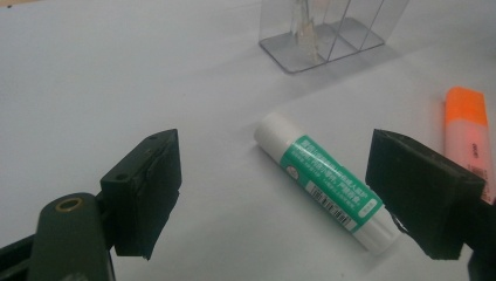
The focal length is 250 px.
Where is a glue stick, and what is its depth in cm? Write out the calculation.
Location: (352, 203)
Edges: (263, 119), (392, 242)
Apparent size = √((392 - 263)² + (242 - 119)²) = 178 px
Real size ≈ 9.7 cm
Depth = focal length × real size / apparent size = 250 × 9.7 / 178 = 13.6 cm
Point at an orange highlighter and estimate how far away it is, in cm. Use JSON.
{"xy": [467, 144], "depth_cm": 17.0}
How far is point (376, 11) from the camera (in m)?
0.217
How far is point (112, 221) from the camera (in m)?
0.065
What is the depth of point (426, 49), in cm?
26.5
